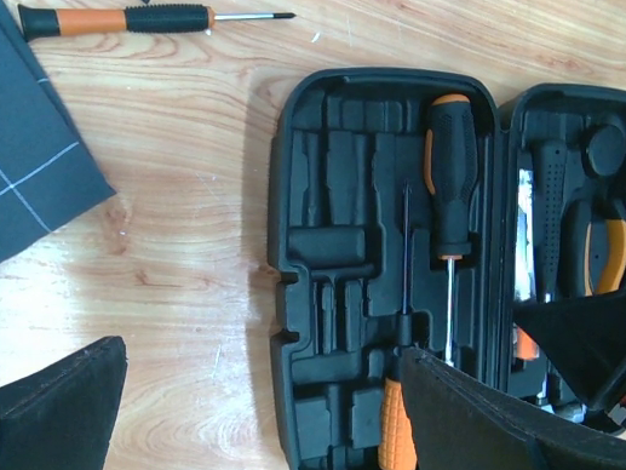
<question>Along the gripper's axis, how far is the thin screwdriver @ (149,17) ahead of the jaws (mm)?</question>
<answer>About 176 millimetres.</answer>
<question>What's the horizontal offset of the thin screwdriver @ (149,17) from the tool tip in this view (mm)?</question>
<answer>It's 61 millimetres to the left.</answer>
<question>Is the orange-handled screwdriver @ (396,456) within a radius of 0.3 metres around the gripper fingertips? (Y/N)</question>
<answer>Y</answer>
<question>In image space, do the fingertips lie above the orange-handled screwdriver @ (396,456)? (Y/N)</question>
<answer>Y.</answer>
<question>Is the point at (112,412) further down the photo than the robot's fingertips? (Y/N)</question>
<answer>Y.</answer>
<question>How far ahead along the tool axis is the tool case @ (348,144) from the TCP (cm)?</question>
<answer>Close to 15.5 centimetres.</answer>
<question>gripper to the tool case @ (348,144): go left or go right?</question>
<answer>Right, as far as I can tell.</answer>
